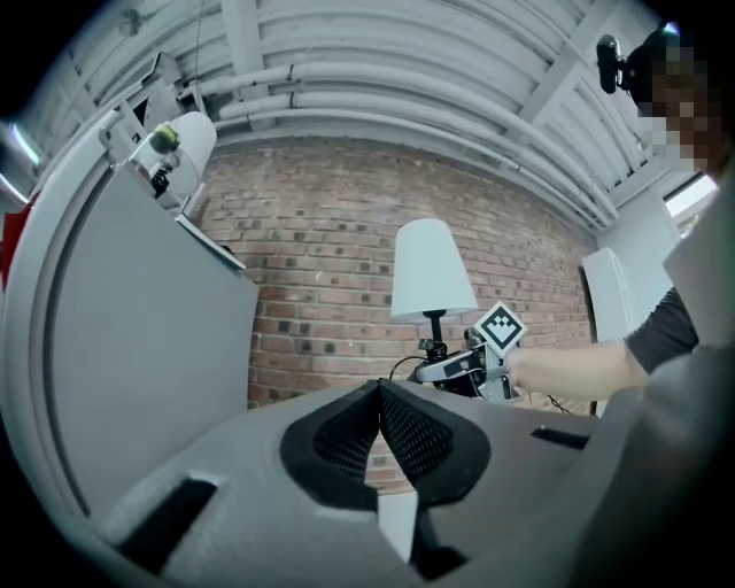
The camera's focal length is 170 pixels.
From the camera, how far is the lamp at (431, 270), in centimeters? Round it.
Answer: About 28 cm.
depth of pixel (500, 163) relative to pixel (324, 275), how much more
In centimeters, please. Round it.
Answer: Pixel (500, 163) sits 39 cm further back.
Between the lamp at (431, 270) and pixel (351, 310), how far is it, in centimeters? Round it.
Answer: Looks like 37 cm.
